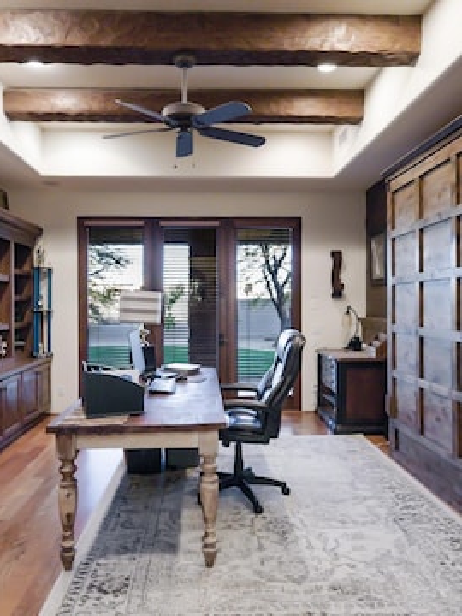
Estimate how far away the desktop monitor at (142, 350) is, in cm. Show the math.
Opposite edges: (140, 325), (147, 374)
True size ≈ 37.0 cm
Size in pixels = sqrt((147 - 140)^2 + (374 - 325)^2) = 49 px
Focal length ≈ 470 px
Depth = focal length * true size / size in pixels = 470 * 37.0 / 49 = 354.9 cm
